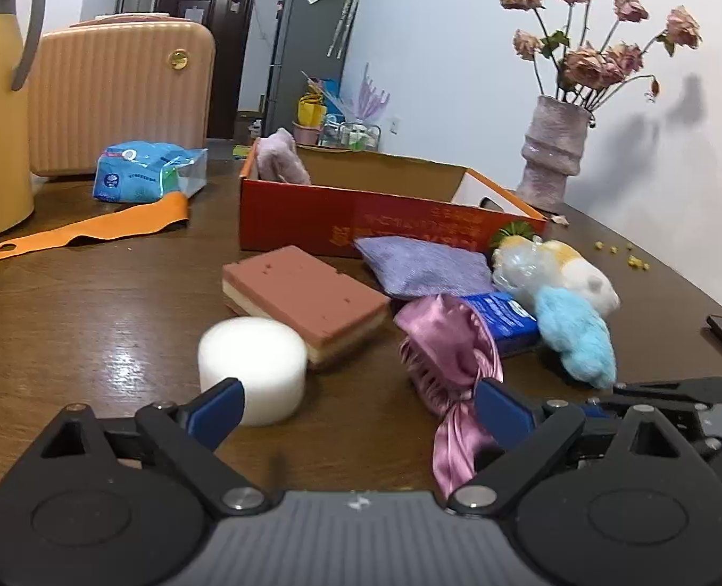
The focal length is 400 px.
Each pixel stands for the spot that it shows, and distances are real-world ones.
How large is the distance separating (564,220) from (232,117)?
4.474 m

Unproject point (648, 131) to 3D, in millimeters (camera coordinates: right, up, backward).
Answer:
(655, 363, -675)

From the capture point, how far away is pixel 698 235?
1.936 ft

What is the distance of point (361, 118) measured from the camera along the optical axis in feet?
7.893

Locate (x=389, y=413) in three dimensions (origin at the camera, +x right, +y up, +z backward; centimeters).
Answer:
(1.7, -7.1, -22.6)

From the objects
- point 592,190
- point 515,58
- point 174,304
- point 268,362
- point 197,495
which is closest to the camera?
point 197,495

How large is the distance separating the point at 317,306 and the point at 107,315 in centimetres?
15.6

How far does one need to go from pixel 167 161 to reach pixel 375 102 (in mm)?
2073

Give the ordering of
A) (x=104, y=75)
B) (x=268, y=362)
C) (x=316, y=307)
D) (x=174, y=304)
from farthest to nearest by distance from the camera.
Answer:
(x=104, y=75) > (x=174, y=304) > (x=316, y=307) > (x=268, y=362)

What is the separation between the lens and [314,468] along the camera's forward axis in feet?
0.602

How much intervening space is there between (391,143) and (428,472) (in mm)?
2036

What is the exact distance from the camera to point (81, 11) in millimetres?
1572

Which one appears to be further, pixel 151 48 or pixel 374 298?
pixel 151 48

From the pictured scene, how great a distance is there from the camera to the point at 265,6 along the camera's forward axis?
3.621 m

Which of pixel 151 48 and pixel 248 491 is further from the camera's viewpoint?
pixel 151 48

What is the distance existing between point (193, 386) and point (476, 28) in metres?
1.597

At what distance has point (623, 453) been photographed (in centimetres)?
6.6

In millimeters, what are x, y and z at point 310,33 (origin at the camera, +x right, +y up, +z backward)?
(-389, 1986, -2564)

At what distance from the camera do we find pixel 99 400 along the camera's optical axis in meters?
0.183

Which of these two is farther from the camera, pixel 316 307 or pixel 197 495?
pixel 316 307

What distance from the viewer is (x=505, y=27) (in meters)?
1.105

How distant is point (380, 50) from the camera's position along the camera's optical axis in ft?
6.931

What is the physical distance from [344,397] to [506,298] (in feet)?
0.552
